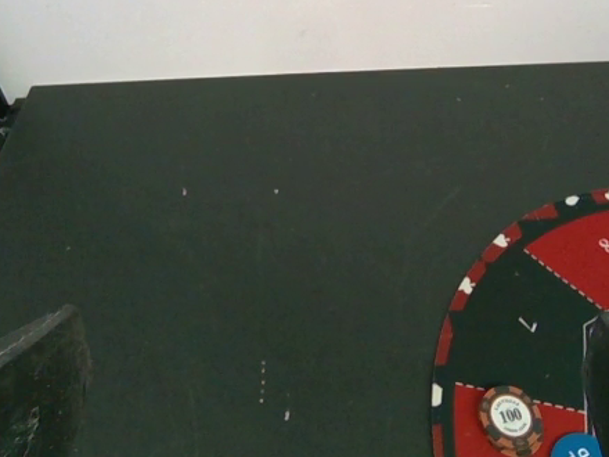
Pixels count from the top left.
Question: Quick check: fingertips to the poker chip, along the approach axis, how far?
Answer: approx. 6.9 inches

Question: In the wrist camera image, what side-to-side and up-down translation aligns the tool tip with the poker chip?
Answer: 4.4 inches right; 9.2 inches down

